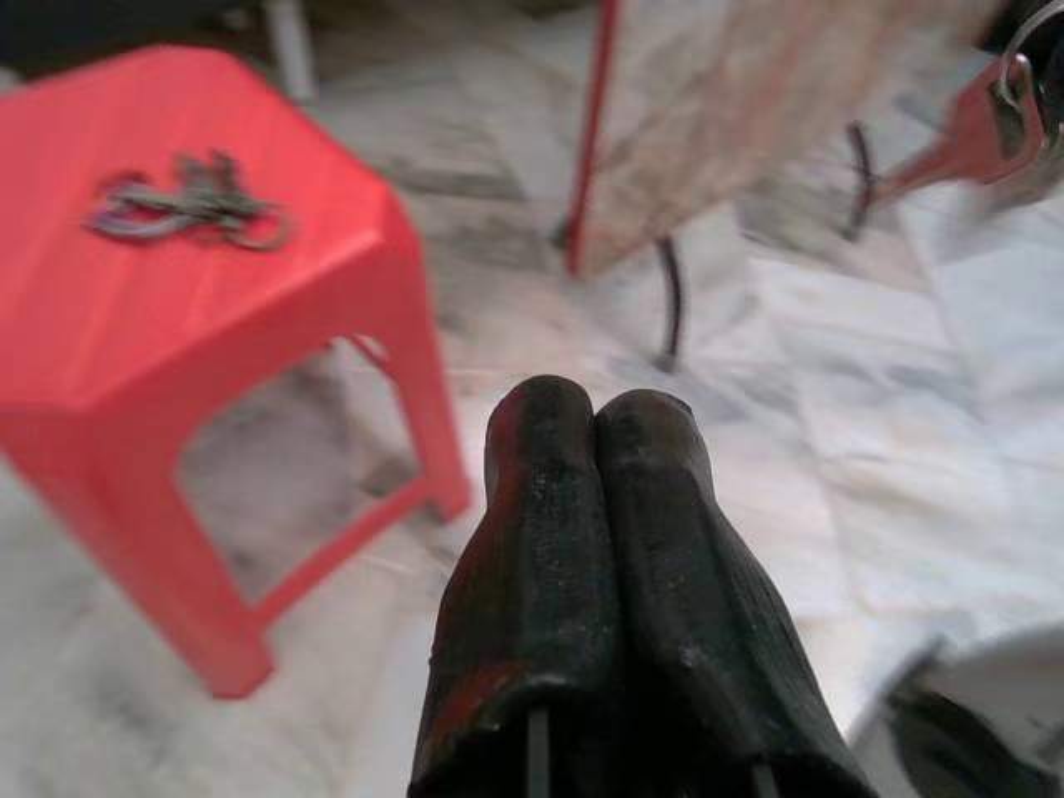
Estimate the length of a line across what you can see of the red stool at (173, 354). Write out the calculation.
Actual size ≈ 28.3 cm
Endpoints: (28, 480), (378, 178)
Apparent size = √((378 - 28)² + (480 - 178)²) = 462 px
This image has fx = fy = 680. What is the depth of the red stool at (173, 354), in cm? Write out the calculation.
Depth = focal length × actual size / apparent size = 680 × 28.3 / 462 = 41.7 cm
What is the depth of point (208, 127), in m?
0.502
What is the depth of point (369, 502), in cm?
82.6
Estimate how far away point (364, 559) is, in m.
0.790
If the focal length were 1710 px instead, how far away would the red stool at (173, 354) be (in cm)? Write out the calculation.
Depth = focal length × actual size / apparent size = 1710 × 28.3 / 462 = 104.7 cm
